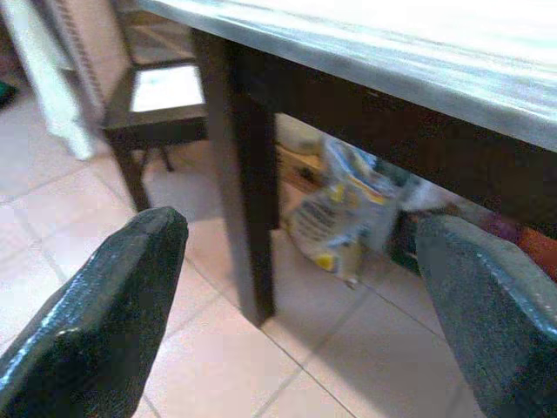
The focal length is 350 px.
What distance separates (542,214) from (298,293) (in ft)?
2.355

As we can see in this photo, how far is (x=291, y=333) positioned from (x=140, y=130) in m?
0.582

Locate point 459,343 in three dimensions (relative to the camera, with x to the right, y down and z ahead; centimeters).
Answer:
(4.1, 3.2, 8.0)

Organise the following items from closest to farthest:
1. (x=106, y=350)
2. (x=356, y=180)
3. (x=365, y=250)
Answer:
(x=106, y=350)
(x=356, y=180)
(x=365, y=250)

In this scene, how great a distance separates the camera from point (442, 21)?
0.256 meters

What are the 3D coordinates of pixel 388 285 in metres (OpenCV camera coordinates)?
(0.286, 0.209, 0.918)

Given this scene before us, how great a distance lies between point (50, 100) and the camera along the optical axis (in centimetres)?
118.4

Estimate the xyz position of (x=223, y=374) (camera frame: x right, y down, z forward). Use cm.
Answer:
(-12.2, 37.2, 77.4)

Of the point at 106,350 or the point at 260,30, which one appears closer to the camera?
the point at 106,350

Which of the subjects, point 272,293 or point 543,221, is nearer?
point 543,221

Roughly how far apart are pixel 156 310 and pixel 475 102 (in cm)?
19.8

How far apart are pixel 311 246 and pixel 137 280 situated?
0.886 meters

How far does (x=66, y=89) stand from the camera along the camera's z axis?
117.5 cm

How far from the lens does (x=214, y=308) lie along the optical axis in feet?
2.898

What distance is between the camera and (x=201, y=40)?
0.391 metres

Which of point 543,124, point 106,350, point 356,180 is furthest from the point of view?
point 356,180

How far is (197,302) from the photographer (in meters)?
0.896

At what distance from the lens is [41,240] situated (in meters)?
1.061

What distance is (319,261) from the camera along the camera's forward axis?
0.940 m

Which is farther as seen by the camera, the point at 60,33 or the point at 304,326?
the point at 60,33

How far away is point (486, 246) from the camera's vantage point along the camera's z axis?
2.91 inches

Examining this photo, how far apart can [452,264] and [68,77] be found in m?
1.395

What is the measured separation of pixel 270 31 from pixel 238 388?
28.19 inches
